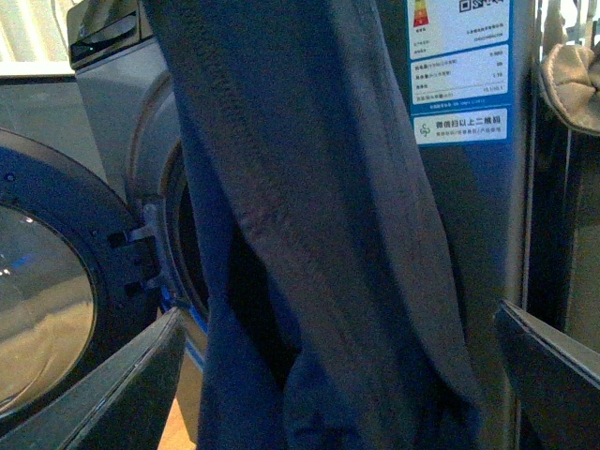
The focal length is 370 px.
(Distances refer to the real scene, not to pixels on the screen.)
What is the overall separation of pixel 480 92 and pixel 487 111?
0.042 feet

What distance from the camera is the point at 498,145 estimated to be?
0.795 feet

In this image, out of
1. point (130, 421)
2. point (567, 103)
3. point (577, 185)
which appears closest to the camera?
point (130, 421)

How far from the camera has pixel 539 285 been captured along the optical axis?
286 mm

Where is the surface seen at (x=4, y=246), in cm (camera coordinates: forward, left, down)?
(48.1, 38.5, 2.2)

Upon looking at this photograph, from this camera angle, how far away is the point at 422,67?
0.252 meters

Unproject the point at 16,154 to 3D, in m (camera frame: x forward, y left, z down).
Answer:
(0.465, 0.357, -0.095)

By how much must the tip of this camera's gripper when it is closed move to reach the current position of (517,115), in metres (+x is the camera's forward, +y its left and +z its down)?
(0.130, -0.127, -0.093)

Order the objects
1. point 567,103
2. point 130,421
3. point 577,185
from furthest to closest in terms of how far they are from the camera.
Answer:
point 577,185
point 567,103
point 130,421

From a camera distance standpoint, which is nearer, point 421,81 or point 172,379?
point 172,379

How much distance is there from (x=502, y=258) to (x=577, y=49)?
0.138 m

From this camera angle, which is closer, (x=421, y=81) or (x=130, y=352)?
(x=130, y=352)

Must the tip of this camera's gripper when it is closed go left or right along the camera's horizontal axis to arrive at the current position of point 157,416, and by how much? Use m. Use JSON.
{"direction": "left", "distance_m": 0.041}

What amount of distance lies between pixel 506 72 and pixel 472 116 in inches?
1.23

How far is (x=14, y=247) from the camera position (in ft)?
1.595

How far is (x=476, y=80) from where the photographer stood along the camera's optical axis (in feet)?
0.775

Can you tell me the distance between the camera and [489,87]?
0.233 meters

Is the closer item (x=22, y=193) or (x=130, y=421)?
(x=130, y=421)

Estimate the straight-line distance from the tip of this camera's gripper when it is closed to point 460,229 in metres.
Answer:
0.212

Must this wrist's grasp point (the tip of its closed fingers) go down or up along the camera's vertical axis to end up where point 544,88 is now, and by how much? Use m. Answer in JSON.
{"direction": "up", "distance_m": 0.099}

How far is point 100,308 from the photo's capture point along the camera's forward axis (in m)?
0.545

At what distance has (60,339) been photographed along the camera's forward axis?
528 millimetres

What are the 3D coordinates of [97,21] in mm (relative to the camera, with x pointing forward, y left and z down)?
(474, 260, -267)

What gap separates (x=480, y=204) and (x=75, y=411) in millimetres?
266

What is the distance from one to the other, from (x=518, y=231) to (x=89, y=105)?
579 mm

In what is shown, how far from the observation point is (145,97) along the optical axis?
1.520ft
